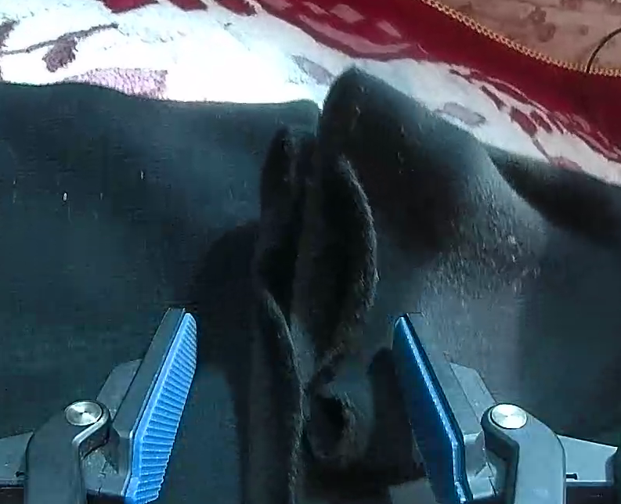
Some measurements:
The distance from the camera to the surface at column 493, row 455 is 7.6 centimetres.
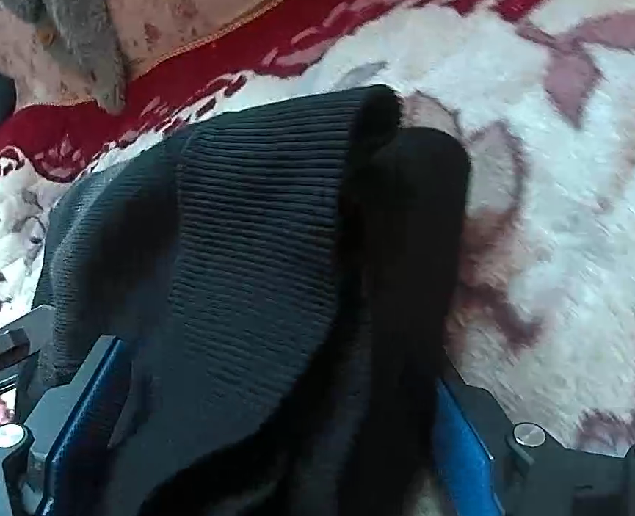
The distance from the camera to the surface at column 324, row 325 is 9.2 centimetres.
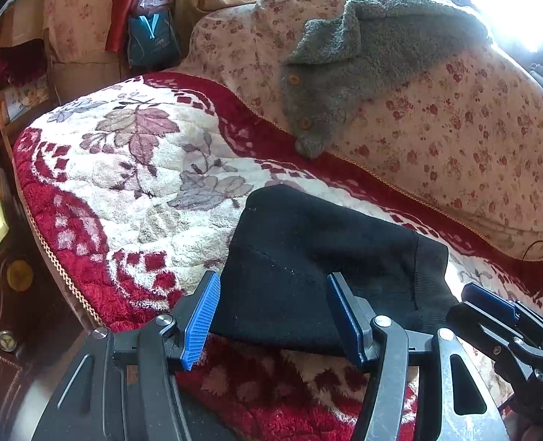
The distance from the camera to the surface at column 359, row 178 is 45.4 centimetres.
